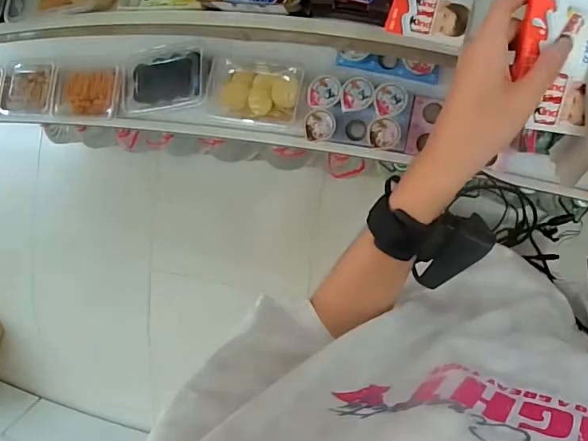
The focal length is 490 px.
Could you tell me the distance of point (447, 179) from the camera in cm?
33.3

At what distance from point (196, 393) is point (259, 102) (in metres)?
0.813

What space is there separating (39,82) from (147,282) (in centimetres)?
85.5

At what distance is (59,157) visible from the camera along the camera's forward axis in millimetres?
1725

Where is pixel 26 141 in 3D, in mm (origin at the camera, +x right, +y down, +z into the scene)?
(-1128, -336, 1780)

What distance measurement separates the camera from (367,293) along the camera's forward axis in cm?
39.1

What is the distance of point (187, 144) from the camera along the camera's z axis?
162.9 cm

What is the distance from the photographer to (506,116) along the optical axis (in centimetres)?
31.4

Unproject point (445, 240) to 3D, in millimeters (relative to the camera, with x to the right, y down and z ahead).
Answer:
(116, 15, 365)

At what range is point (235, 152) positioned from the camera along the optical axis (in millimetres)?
1358

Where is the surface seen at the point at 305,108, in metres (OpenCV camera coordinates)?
(0.014, -0.217, 0.957)

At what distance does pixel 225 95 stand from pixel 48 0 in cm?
44.9

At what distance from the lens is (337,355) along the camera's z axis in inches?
13.06

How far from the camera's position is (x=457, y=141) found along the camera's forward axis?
327 millimetres

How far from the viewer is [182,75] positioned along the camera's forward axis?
1.076 m
